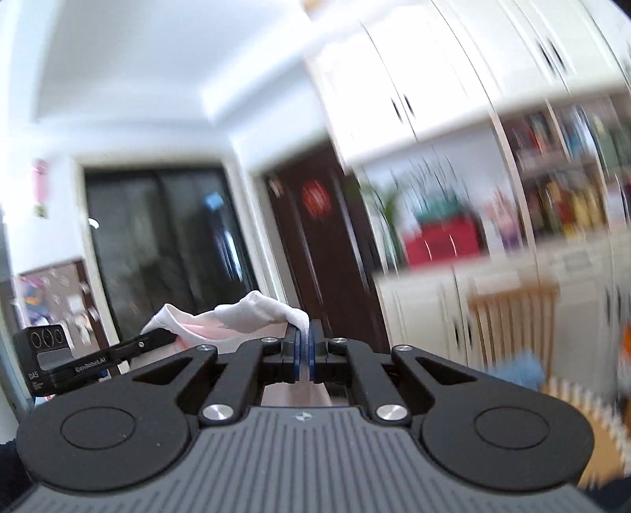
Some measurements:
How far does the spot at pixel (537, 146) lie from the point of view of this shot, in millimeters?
1013 millimeters
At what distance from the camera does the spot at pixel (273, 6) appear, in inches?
54.5 inches
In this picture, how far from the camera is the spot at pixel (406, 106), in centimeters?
124.8 centimeters
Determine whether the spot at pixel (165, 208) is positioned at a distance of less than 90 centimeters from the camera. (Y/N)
N
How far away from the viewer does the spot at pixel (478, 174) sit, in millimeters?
1356 millimeters
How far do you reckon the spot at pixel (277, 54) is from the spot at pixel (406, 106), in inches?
38.7 inches
